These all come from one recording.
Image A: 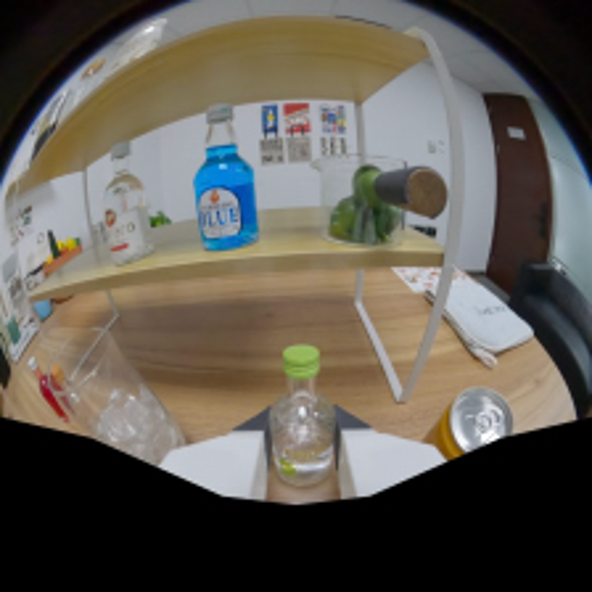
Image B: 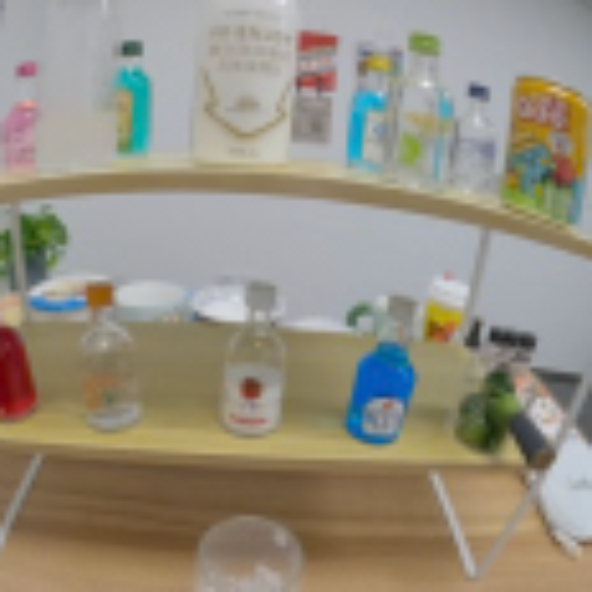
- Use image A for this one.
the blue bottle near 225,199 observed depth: 0.120 meters.
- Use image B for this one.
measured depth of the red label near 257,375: 0.263 meters.
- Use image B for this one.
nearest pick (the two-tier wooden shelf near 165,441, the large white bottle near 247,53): The large white bottle.
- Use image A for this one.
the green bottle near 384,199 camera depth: 0.097 meters.
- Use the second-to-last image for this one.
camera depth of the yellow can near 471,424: 0.081 meters.
